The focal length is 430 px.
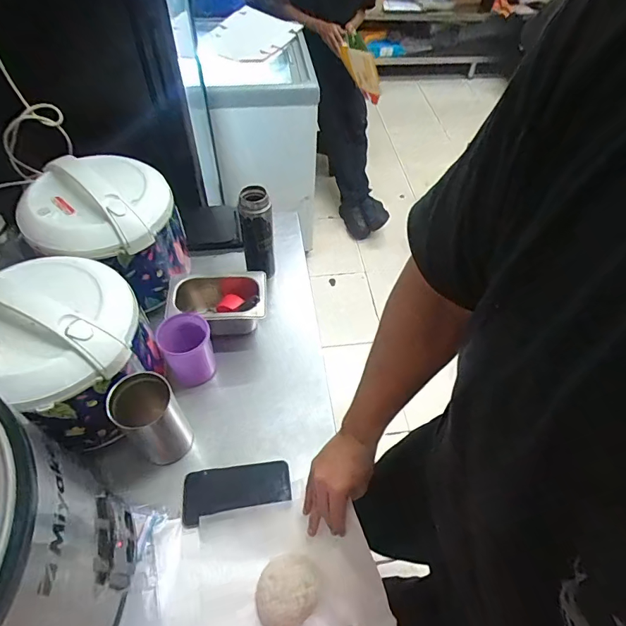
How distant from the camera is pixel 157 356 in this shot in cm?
74.2

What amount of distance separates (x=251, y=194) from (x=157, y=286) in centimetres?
25.2

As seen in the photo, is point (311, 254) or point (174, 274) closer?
point (174, 274)

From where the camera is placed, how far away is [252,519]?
25.65 inches

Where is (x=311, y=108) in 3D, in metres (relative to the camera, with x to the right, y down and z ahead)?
(-0.004, -0.733, 1.533)

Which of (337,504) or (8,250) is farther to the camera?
(8,250)

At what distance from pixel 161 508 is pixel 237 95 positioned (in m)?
1.228

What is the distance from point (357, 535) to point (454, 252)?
0.453 metres

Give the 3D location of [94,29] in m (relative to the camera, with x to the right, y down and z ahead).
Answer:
(-0.408, -0.533, 0.818)

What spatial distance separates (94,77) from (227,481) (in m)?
0.938

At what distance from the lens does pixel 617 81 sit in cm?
20.0

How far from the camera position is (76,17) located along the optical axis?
78.2cm

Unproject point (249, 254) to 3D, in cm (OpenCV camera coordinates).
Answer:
(-13.1, -12.1, 89.0)

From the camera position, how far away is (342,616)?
1.888 feet

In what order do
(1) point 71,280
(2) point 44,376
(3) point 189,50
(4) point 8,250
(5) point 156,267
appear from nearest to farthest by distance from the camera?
1. (2) point 44,376
2. (1) point 71,280
3. (5) point 156,267
4. (4) point 8,250
5. (3) point 189,50

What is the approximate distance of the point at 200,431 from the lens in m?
0.737

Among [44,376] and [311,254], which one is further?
[311,254]

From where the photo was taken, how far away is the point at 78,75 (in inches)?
39.81

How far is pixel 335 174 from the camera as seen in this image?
247.2 cm

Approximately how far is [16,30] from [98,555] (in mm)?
963

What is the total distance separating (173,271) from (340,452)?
1.588 ft

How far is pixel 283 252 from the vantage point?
41.52 inches

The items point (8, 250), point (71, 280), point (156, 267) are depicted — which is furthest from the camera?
point (8, 250)
